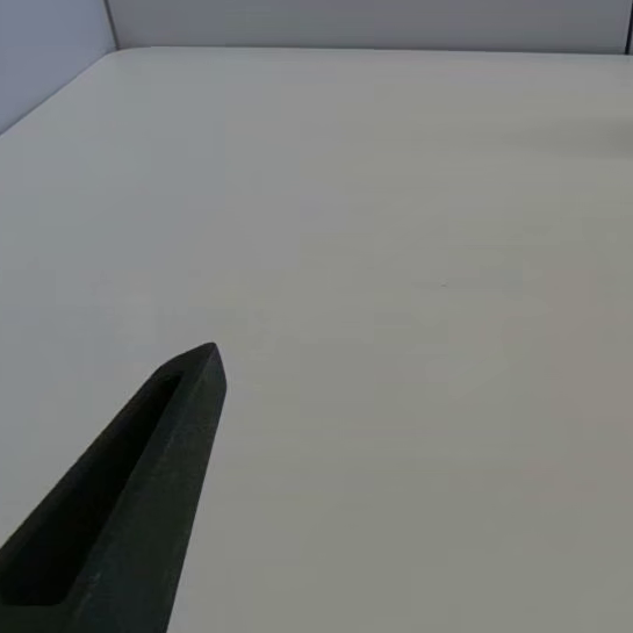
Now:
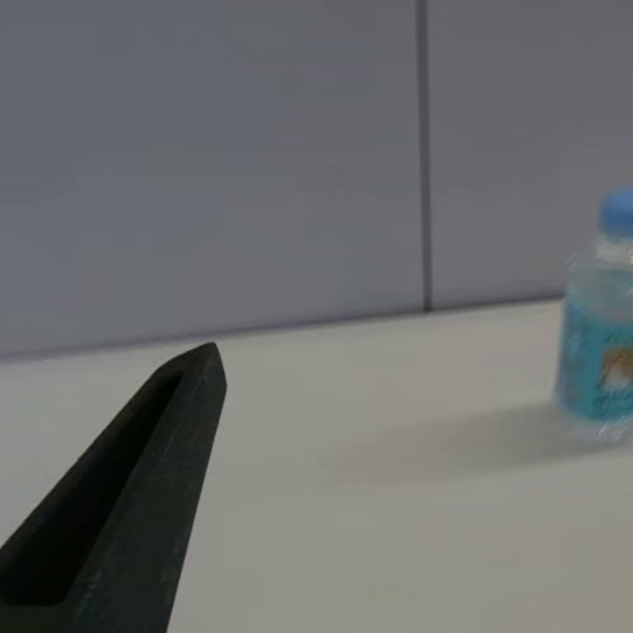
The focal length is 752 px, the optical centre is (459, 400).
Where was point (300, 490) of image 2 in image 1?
[469, 152]
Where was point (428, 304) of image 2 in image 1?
[628, 49]
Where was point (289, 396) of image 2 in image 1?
[468, 94]
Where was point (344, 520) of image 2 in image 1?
[515, 176]
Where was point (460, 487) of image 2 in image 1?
out of view
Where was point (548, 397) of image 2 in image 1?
out of view
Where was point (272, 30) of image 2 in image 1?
out of view
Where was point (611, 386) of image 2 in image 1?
out of view
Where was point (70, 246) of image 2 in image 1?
out of view
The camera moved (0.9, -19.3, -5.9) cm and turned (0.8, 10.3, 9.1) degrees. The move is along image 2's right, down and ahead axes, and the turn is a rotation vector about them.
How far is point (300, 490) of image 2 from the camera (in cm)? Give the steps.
In image 1: (469, 152)
Lens distortion: small
Without the rotation = (469, 152) rotated by (-0.8, -10.3, -9.1) degrees = (294, 171)
Shift in y = 171 - 490 = -319 px
Pixels from centre = 171 - 400 = -229 px
Depth = (focal length * move down - pixels from centre * move ahead) / shift = (752 * (-19.3) - (-229) * (-5.9)) / (-319) = (-14513.6 - 1351.1) / (-319) = -15864.7 / (-319) = 49.7 cm
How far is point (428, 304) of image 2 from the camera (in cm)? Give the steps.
In image 1: (628, 49)
Lens distortion: small
Without the rotation = (628, 49) rotated by (-0.8, -10.3, -9.1) degrees = (435, 56)
Shift in y = 56 - 304 = -248 px
Pixels from centre = 56 - 400 = -344 px
Depth = (focal length * move down - pixels from centre * move ahead) / shift = (752 * (-19.3) - (-344) * (-5.9)) / (-248) = (-14513.6 - 2029.6) / (-248) = -16543.2 / (-248) = 66.7 cm
